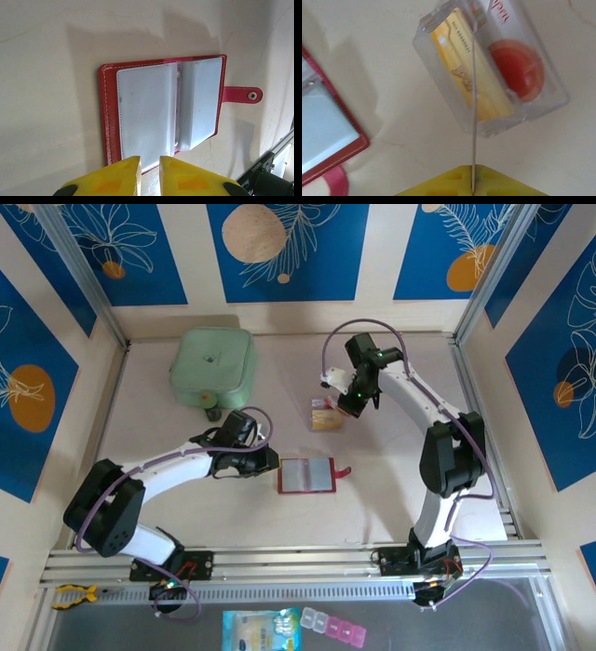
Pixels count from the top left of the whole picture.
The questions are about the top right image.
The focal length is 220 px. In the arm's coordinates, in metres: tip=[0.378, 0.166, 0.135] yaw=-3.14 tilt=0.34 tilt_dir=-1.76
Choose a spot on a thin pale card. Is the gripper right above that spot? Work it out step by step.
Thin pale card: pixel (484, 89)
Spot straight below the gripper: (464, 118)
Error right in the image ~ 0.014 m
Error up in the image ~ 0.033 m
Image right, in the arm's axes = (cos(yaw), sin(yaw)) = (cos(-3.14), sin(-3.14)) = (-1.000, -0.002)
Image up, in the arm's axes = (-sin(yaw), cos(yaw)) = (0.002, -1.000)
Move = error right * image right + error up * image up = 0.014 * (-1.000, -0.002) + 0.033 * (0.002, -1.000) = (-0.014, -0.033) m
Target = tip + move = (0.378, 0.166) + (-0.014, -0.033) = (0.364, 0.133) m
Length of the move = sqrt((-0.014)**2 + (-0.033)**2) = 0.036 m
Lined up (within 0.02 m)? 0.036 >= 0.02, so no
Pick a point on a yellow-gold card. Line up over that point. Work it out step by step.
Yellow-gold card: pixel (459, 62)
Spot straight below the gripper: (464, 118)
Error right in the image ~ -0.005 m
Error up in the image ~ 0.053 m
Image right, in the arm's axes = (cos(yaw), sin(yaw)) = (cos(-3.14), sin(-3.14)) = (-1.000, -0.002)
Image up, in the arm's axes = (-sin(yaw), cos(yaw)) = (0.002, -1.000)
Move = error right * image right + error up * image up = -0.005 * (-1.000, -0.002) + 0.053 * (0.002, -1.000) = (0.005, -0.053) m
Target = tip + move = (0.378, 0.166) + (0.005, -0.053) = (0.383, 0.113) m
Length of the move = sqrt(0.005**2 + (-0.053)**2) = 0.053 m
Lined up before the move (within 0.02 m)? 0.053 >= 0.02, so no
